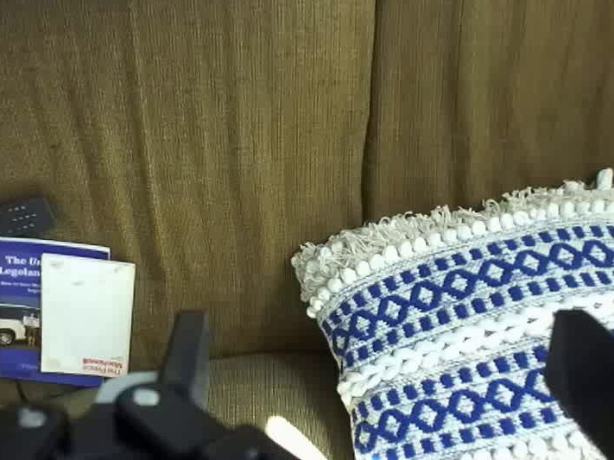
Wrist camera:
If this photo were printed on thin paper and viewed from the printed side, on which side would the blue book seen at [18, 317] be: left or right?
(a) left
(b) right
a

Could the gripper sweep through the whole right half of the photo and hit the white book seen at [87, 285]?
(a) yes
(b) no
b

